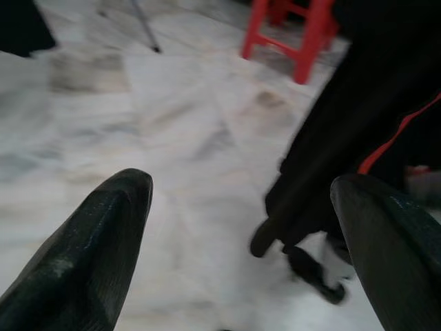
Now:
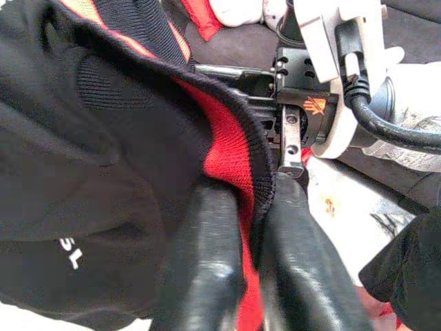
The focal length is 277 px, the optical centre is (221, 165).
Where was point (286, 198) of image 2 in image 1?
moved
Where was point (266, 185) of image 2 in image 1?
moved
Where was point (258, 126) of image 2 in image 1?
moved
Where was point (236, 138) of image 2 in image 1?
moved
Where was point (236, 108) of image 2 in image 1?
moved
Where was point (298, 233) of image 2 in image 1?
moved
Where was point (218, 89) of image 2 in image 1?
moved
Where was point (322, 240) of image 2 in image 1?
on the gripper
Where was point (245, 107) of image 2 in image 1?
moved
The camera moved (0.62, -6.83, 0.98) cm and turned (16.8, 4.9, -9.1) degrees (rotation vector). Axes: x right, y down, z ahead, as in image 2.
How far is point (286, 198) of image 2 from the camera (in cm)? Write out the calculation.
In image 1: it moved, so can't triangulate
Estimated depth ≈ 7.0 cm
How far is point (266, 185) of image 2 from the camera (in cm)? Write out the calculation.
In image 1: it moved, so can't triangulate
Estimated depth ≈ 6.7 cm
